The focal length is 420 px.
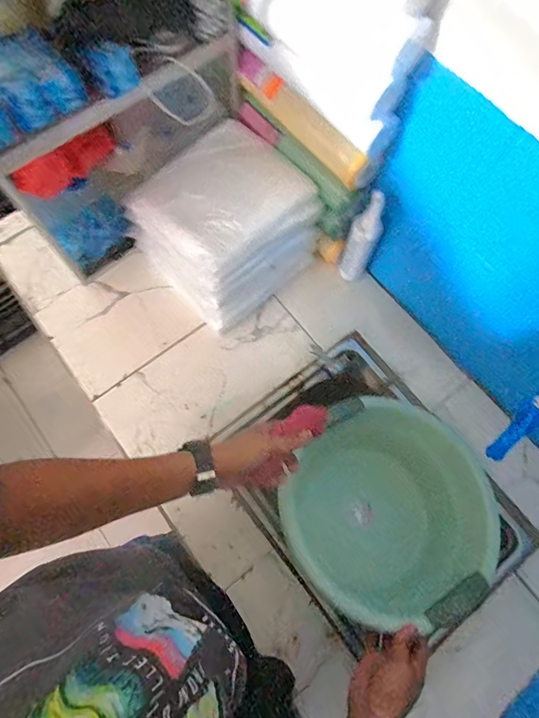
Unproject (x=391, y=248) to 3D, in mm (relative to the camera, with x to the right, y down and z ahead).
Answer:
(221, -201, 762)

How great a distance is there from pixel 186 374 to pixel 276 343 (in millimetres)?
184

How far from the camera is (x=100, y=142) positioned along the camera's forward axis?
66.3cm

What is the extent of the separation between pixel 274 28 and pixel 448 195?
1.158 feet

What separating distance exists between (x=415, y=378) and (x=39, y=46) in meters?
0.80

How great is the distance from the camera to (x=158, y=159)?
2.463ft

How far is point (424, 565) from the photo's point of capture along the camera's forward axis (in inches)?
26.54

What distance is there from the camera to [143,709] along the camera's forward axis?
330 millimetres

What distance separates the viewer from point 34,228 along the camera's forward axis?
2.910 feet

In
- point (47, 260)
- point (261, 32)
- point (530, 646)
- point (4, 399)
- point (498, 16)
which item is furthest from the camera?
point (4, 399)

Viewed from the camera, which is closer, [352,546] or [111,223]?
[352,546]

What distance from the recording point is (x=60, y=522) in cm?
45.8

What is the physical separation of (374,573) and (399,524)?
8.8cm

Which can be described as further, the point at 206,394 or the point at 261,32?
the point at 206,394

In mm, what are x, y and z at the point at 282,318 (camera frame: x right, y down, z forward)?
(27, -82, 847)

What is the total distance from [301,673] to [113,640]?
40.6cm

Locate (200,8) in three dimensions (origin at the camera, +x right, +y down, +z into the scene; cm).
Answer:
(-9.8, -50.0, 59.7)

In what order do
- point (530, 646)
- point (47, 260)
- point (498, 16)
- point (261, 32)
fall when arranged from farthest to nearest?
point (47, 260) > point (530, 646) > point (261, 32) > point (498, 16)

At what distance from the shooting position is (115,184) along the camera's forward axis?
2.466 ft

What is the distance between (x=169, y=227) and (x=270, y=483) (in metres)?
0.46

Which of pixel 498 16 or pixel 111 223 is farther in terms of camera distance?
pixel 111 223

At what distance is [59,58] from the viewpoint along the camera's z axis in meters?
0.55

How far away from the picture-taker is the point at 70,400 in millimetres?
1561
